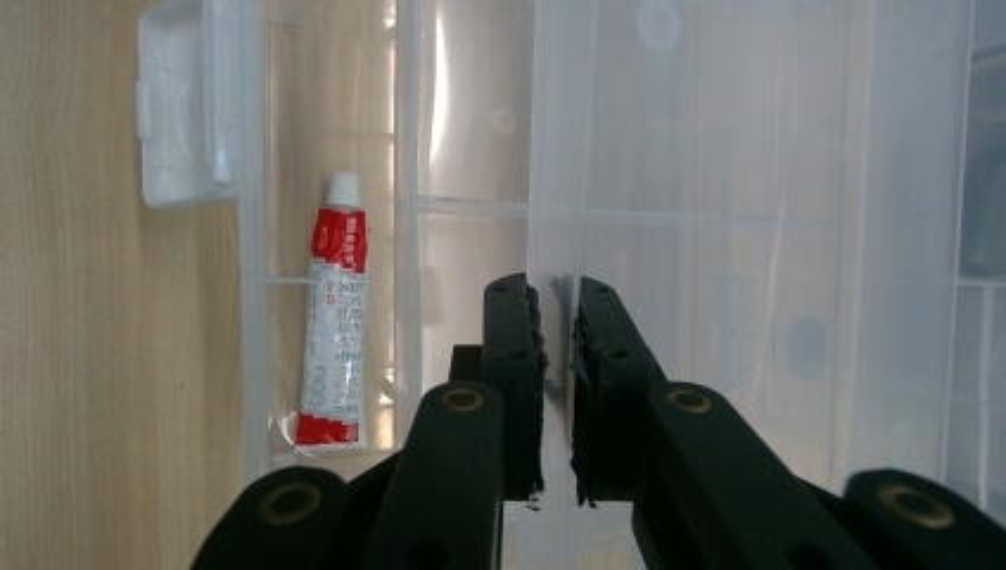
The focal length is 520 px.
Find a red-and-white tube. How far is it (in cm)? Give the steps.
Position in the image: (333, 331)
Opposite edges: (327, 445), (349, 175)
Apparent size = √((349 − 327)² + (445 − 175)²) = 271 px
Actual size ≈ 13.0 cm
Distance from the camera = focal length × actual size / apparent size = 520 × 13.0 / 271 = 24.9 cm
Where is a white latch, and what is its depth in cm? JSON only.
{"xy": [179, 112], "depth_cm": 17.9}
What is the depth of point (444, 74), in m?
0.274
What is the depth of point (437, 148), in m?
0.275
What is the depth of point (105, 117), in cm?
21.8
